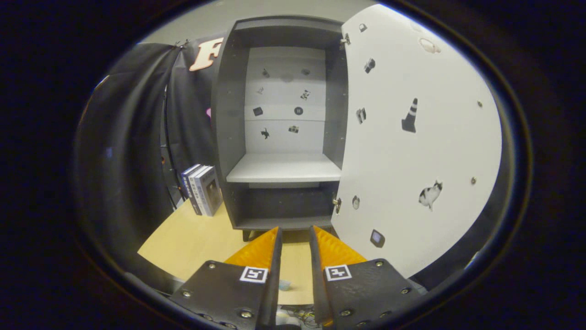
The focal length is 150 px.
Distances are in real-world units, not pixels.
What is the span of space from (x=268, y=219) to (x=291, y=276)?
0.799 feet

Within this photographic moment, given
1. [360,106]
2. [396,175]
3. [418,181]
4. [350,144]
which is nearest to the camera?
[418,181]

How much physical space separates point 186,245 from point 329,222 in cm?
59.8

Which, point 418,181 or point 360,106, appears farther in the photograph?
point 360,106

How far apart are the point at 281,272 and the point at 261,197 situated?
353 millimetres

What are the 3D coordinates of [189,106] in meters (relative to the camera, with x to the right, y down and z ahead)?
(-0.614, -0.426, 0.622)

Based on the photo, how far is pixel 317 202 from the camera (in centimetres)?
58.6

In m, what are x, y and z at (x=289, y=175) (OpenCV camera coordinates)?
(-0.020, 0.015, 0.431)

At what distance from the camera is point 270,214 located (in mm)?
515

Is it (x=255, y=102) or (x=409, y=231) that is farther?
(x=255, y=102)

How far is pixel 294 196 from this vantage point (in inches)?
24.49

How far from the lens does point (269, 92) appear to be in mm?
546

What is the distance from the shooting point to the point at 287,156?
0.605 m

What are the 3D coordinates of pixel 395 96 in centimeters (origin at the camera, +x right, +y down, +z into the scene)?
(15.9, -13.8, 17.2)

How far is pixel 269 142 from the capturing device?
63.5 cm

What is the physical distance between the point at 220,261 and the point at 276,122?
671mm

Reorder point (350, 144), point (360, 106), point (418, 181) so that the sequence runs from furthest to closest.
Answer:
point (350, 144)
point (360, 106)
point (418, 181)

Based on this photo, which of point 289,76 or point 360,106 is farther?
point 289,76

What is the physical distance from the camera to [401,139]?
0.184 metres

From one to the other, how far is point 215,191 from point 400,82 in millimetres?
873

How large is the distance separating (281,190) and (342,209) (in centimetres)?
32.2

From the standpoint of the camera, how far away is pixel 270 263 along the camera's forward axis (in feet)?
0.268

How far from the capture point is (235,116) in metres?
0.446
